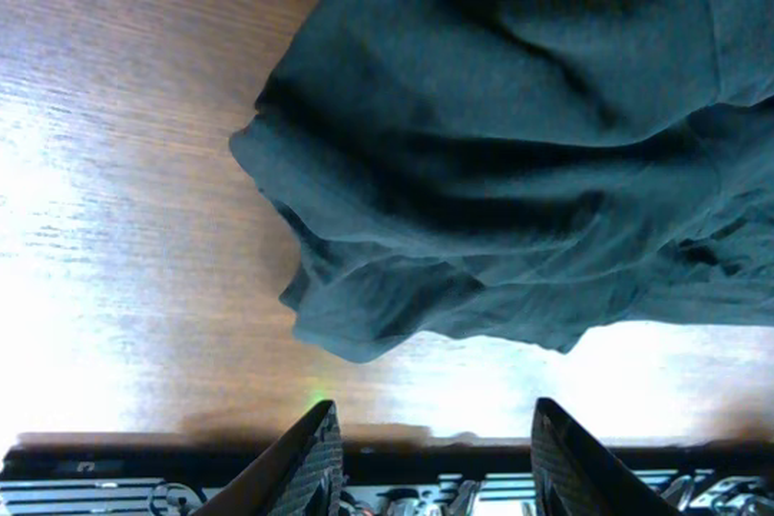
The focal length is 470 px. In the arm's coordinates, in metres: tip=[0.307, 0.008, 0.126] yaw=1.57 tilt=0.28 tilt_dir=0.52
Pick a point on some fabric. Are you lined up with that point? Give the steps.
Fabric: at (545, 169)
Where the gripper would land: (397, 152)
Error right in the image ~ 0.063 m
Error up in the image ~ -0.012 m
Image right, in the arm's axes = (cos(yaw), sin(yaw)) = (cos(1.57), sin(1.57)) = (0.001, 1.000)
Image up, in the arm's axes = (-sin(yaw), cos(yaw)) = (-1.000, 0.001)
Move = error right * image right + error up * image up = 0.063 * (0.001, 1.000) + (-0.012) * (-1.000, 0.001) = (0.012, 0.063) m
Goal = tip + move = (0.307, 0.008) + (0.012, 0.063) = (0.319, 0.071) m
Distance to move = sqrt(0.012**2 + 0.063**2) = 0.064 m
Lined up (within 0.02 m)? 0.064 >= 0.02, so no
